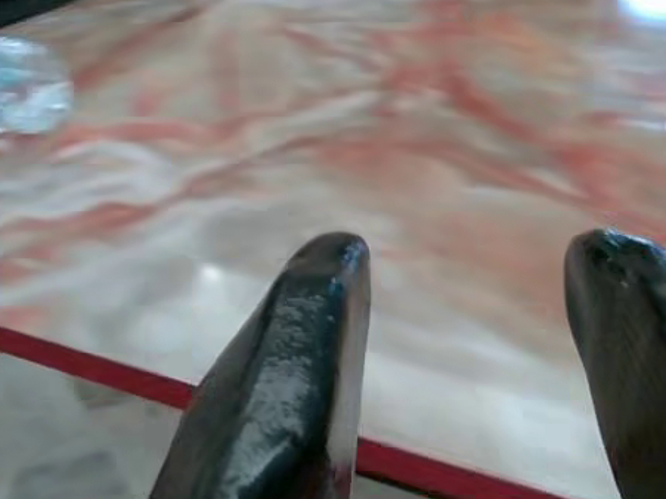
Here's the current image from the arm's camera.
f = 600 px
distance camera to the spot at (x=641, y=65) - 0.41 m
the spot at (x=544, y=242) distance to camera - 0.26 m
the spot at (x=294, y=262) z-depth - 0.08 m
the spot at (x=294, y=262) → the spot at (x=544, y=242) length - 0.20 m
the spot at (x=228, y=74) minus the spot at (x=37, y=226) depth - 0.14 m
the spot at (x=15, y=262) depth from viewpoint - 0.27 m
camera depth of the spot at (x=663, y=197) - 0.28 m
